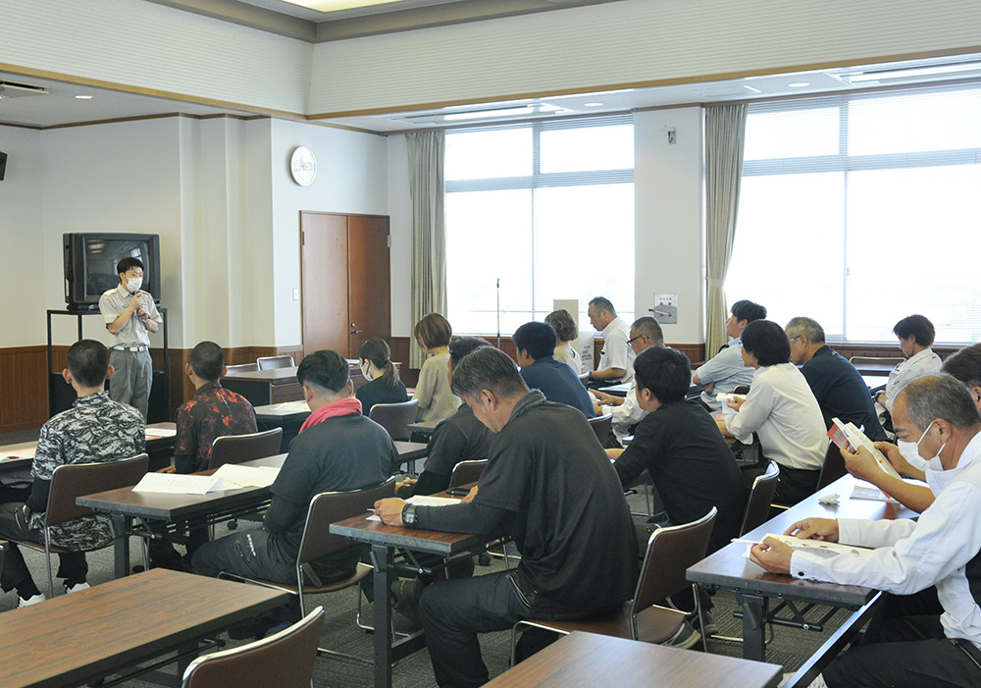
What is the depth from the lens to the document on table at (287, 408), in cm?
612.7
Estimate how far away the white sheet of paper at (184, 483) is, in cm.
373.6
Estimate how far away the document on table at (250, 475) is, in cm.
390.2
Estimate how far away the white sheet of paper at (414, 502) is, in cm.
327.3
